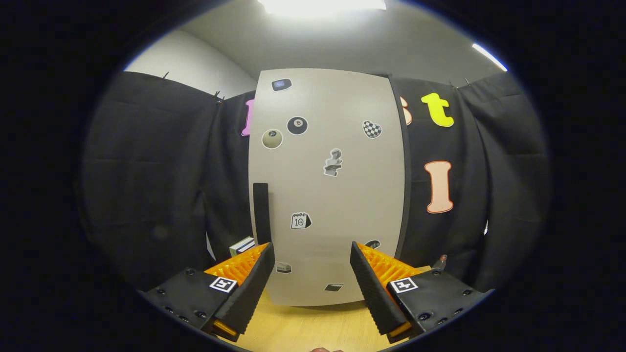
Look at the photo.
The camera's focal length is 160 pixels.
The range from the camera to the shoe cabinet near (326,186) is 30.7 cm.
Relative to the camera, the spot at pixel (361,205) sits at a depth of 31.5 cm.
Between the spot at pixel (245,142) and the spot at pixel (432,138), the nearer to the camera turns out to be the spot at pixel (432,138).
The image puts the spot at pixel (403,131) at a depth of 32.7 cm.
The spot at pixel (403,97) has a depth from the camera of 69.0 cm.
